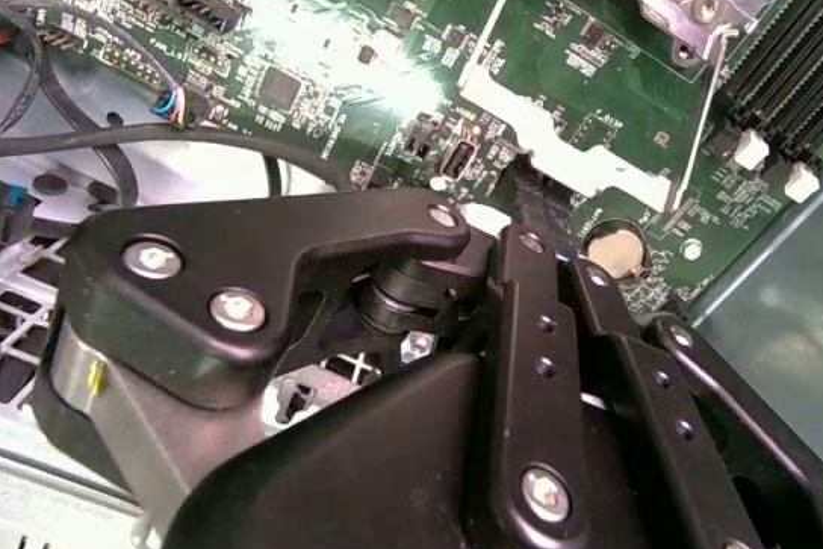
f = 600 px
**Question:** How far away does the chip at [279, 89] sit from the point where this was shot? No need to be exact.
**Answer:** 19 centimeters

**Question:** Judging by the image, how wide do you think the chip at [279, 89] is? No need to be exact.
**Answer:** 1 centimeter

